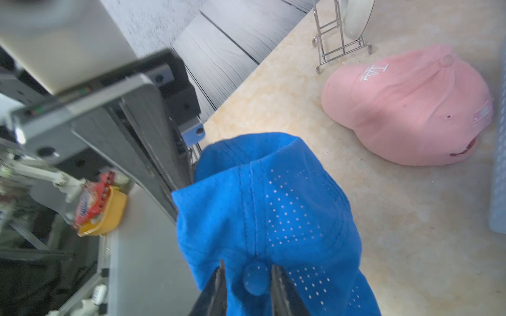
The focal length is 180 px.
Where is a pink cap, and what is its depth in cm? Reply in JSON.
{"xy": [405, 109], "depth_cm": 26.4}
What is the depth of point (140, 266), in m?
0.56
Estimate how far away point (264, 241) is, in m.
0.09
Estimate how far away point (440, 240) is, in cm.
24.8
